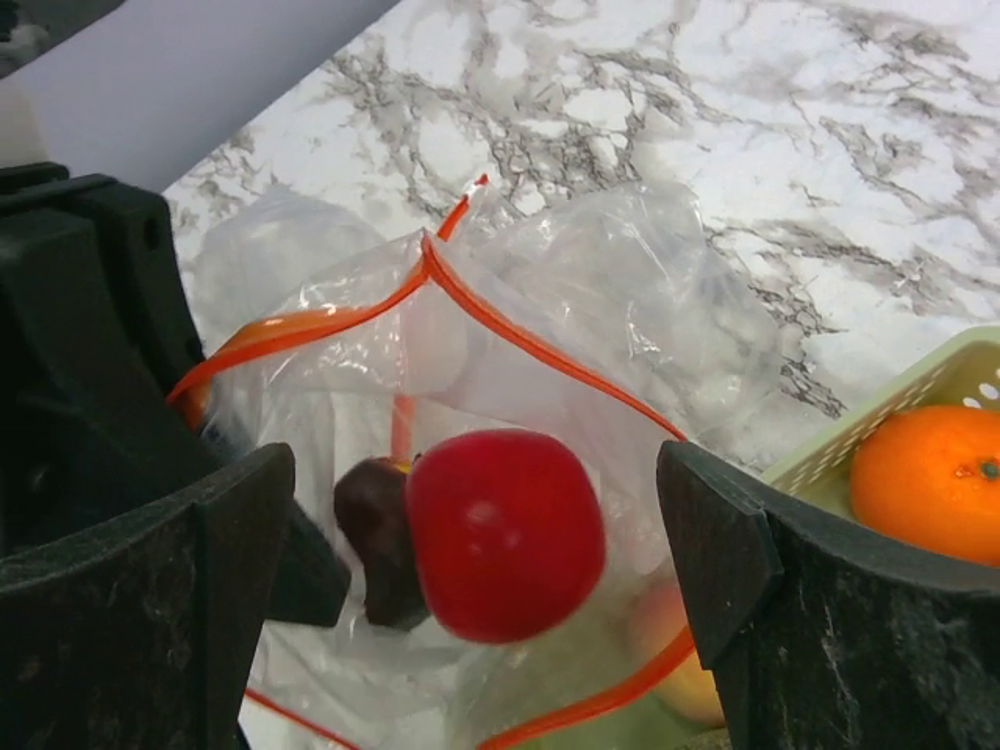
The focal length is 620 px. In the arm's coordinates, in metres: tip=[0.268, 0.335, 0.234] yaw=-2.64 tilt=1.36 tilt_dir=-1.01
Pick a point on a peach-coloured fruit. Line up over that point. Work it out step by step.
Peach-coloured fruit: at (689, 694)
Where the gripper would land: (589, 582)
Offset right in the image ≈ 0.046 m
Offset up in the image ≈ -0.056 m
Image right, in the arm's axes = (cos(yaw), sin(yaw)) = (cos(-2.64), sin(-2.64)) = (-0.877, -0.481)
Image up, in the arm's axes = (-sin(yaw), cos(yaw)) = (0.481, -0.877)
Move = offset right × image right + offset up × image up = 0.046 × (-0.877, -0.481) + (-0.056) × (0.481, -0.877) = (-0.067, 0.027) m
New position = tip + move = (0.268, 0.335) + (-0.067, 0.027) = (0.201, 0.362) m
Length of the move = √((-0.067)² + 0.027²) = 0.072 m
Lined up before the move (within 0.02 m)? 0.072 ≥ 0.02, so no
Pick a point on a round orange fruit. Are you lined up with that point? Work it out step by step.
Round orange fruit: at (925, 472)
Where the gripper would land: (589, 582)
Offset right in the image ≈ 0.152 m
Offset up in the image ≈ 0.025 m
Image right, in the arm's axes = (cos(yaw), sin(yaw)) = (cos(-2.64), sin(-2.64)) = (-0.877, -0.481)
Image up, in the arm's axes = (-sin(yaw), cos(yaw)) = (0.481, -0.877)
Move = offset right × image right + offset up × image up = 0.152 × (-0.877, -0.481) + 0.025 × (0.481, -0.877) = (-0.121, -0.095) m
New position = tip + move = (0.268, 0.335) + (-0.121, -0.095) = (0.147, 0.240) m
Length of the move = √((-0.121)² + (-0.095)²) = 0.154 m
Lined up (within 0.02 m)? 0.154 ≥ 0.02, so no
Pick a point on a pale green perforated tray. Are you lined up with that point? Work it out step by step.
Pale green perforated tray: at (960, 374)
Where the gripper would land: (589, 582)
Offset right in the image ≈ 0.184 m
Offset up in the image ≈ 0.073 m
Image right, in the arm's axes = (cos(yaw), sin(yaw)) = (cos(-2.64), sin(-2.64)) = (-0.877, -0.481)
Image up, in the arm's axes = (-sin(yaw), cos(yaw)) = (0.481, -0.877)
Move = offset right × image right + offset up × image up = 0.184 × (-0.877, -0.481) + 0.073 × (0.481, -0.877) = (-0.126, -0.153) m
New position = tip + move = (0.268, 0.335) + (-0.126, -0.153) = (0.142, 0.182) m
Length of the move = √((-0.126)² + (-0.153)²) = 0.198 m
Lined up (within 0.02 m)? 0.198 ≥ 0.02, so no
